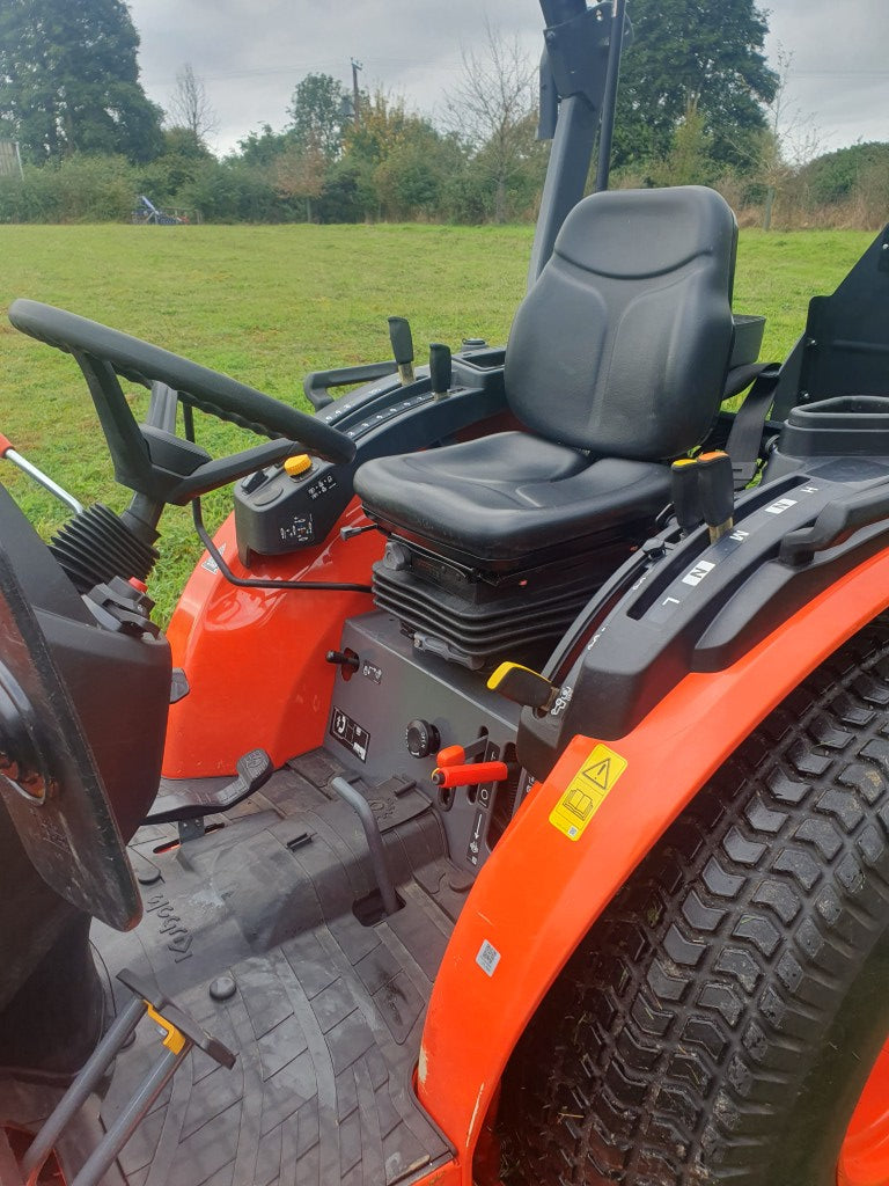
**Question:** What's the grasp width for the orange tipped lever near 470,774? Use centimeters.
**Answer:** Roughly 2.8 centimeters.

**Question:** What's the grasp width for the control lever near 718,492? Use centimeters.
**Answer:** Roughly 3.9 centimeters.

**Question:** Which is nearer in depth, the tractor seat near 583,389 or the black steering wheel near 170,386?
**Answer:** The black steering wheel.

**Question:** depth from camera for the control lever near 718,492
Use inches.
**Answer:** Roughly 54.4 inches.

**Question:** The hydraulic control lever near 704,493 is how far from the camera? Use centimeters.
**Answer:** Roughly 137.4 centimeters.

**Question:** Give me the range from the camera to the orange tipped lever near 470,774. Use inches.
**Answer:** Roughly 65.5 inches.

